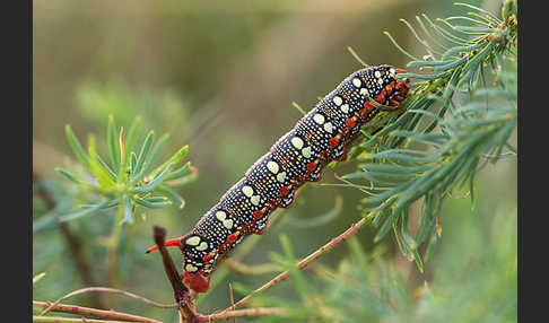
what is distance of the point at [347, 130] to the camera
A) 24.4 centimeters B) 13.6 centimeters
A)
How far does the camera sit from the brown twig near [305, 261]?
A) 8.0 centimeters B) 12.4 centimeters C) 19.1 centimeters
C)
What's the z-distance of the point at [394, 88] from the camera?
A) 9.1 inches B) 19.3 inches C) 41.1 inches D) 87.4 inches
A)
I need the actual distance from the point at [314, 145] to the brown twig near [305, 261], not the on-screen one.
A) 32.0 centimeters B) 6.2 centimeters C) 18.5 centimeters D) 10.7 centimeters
B)
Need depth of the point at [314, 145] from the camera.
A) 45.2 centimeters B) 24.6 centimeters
B)
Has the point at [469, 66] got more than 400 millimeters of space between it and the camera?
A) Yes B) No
B)
